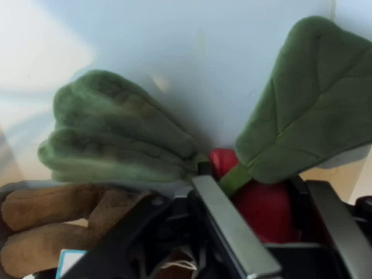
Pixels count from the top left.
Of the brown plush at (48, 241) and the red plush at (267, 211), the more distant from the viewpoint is the brown plush.
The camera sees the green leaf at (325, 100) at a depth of 12 cm.
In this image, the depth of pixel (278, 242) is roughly 12 cm.
